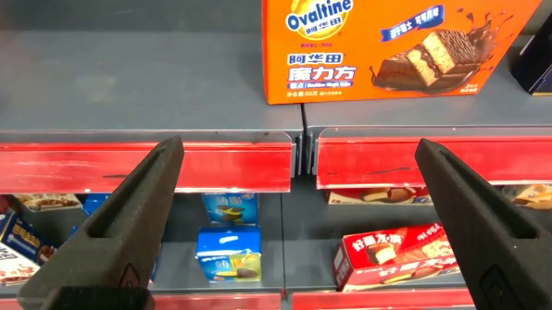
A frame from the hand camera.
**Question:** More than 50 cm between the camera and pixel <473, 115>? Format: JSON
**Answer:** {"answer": false}

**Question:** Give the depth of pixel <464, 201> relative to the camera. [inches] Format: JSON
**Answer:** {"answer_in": 3.5}

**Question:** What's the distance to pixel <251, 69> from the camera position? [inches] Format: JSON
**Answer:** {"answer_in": 10.6}

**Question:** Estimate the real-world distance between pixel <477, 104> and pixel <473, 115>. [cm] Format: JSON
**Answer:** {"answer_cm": 1.6}

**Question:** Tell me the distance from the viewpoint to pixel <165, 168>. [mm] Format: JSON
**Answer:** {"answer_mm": 100}

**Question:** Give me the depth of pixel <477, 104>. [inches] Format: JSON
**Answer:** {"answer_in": 9.5}

